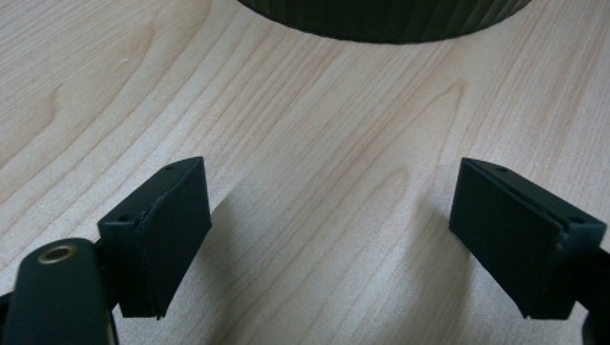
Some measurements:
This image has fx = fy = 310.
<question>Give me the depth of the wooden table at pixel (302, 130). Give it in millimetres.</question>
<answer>120</answer>
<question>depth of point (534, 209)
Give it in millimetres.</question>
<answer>59</answer>
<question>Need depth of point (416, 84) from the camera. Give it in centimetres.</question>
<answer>13.0</answer>
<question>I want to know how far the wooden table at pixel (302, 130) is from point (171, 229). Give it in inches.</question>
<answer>2.5</answer>
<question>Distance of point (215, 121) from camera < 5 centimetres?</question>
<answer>No</answer>
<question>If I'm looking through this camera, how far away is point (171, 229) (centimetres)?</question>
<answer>7.2</answer>
